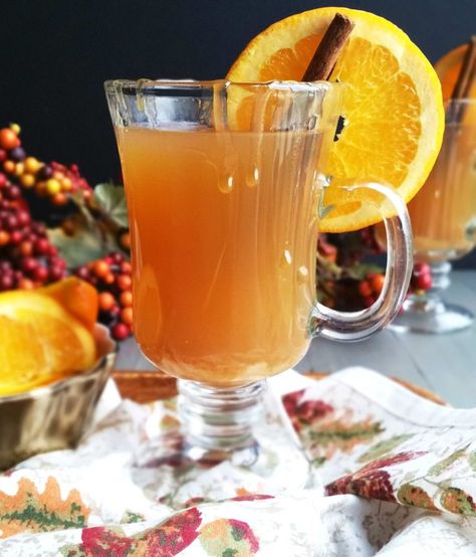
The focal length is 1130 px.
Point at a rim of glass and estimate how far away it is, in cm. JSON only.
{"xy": [215, 82], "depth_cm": 35.6}
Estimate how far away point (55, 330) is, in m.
0.447
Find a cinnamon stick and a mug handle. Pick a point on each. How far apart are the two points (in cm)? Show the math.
Cinnamon stick: at (328, 49), depth ≈ 36.3 cm
Mug handle: at (393, 270), depth ≈ 39.1 cm
Offset in the image plane ≈ 7.5 cm
Depth offset = 39.1 - 36.3 = 2.8 cm
Total distance = √(offset in the image plane² + depth offset²) = √(7.5² + 2.8²) = 8.0 cm
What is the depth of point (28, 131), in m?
0.506
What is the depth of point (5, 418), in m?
0.416
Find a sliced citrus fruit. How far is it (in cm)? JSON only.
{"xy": [368, 105], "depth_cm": 38.7}
